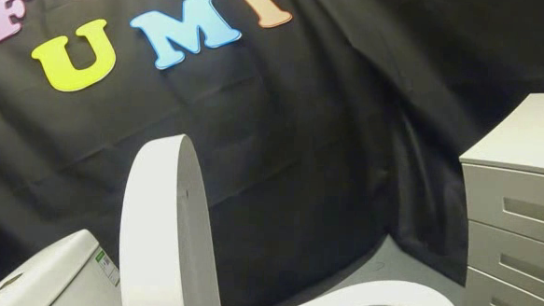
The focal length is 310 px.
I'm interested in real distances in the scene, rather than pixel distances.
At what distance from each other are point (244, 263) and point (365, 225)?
53.4 cm

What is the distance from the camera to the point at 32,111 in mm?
866

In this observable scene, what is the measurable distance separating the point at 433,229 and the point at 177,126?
103.9cm

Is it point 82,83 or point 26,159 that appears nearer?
point 26,159

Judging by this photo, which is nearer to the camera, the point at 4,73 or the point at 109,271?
the point at 109,271

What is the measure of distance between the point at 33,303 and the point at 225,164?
0.860 metres

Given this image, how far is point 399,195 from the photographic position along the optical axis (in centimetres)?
118.1

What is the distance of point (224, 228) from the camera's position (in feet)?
3.336

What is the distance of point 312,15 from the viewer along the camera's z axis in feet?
4.027

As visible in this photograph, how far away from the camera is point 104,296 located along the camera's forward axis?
1.083ft

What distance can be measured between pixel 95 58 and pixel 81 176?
0.534 m

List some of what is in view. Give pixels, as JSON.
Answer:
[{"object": "white toilet lid", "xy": [157, 244]}]

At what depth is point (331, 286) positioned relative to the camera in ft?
3.480

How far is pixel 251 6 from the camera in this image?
1195 mm

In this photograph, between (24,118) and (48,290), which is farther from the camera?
(24,118)

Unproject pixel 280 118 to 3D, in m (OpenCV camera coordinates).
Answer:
(0.035, -0.146, 1.140)

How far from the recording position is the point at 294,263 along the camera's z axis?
108.5cm

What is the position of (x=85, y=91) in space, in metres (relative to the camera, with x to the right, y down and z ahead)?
(-0.654, -0.285, 0.948)
